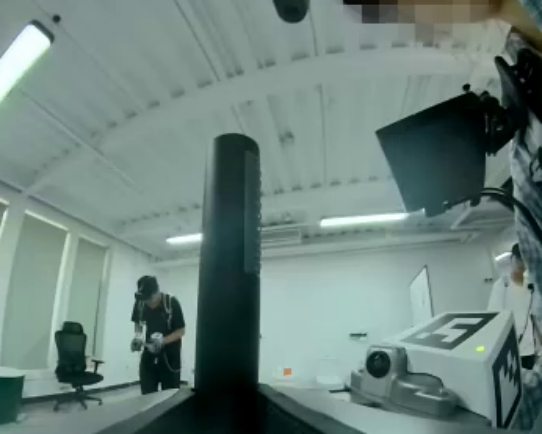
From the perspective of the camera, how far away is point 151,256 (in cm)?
425.5

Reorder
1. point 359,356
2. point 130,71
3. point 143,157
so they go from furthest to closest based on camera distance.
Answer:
point 359,356 > point 143,157 > point 130,71

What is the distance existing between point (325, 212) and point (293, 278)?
1330mm

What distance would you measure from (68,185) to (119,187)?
2.220 ft

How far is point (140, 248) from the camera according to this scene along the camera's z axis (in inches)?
155.30

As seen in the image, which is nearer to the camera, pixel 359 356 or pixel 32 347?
pixel 32 347

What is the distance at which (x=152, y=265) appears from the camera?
4.213 m

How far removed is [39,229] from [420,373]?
3.716 m

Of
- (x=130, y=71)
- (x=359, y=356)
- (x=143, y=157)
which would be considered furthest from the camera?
(x=359, y=356)

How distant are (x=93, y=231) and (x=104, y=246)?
32.2 centimetres

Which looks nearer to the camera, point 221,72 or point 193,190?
point 221,72

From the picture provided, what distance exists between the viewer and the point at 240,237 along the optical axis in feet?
0.335

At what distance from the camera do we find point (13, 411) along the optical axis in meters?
0.892

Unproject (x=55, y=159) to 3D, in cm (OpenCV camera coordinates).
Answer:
(-223.9, -76.9, 195.1)

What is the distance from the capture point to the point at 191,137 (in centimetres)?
226.3

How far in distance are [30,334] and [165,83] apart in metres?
3.195

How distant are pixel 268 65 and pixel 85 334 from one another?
12.216ft

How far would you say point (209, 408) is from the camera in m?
0.076

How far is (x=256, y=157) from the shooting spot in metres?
0.120

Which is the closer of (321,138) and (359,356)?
(321,138)

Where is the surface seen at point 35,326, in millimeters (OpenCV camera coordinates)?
(-2875, 1229, 1799)

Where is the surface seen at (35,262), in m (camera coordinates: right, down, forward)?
(-2.943, 0.422, 2.053)

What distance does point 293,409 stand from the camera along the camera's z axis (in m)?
0.067
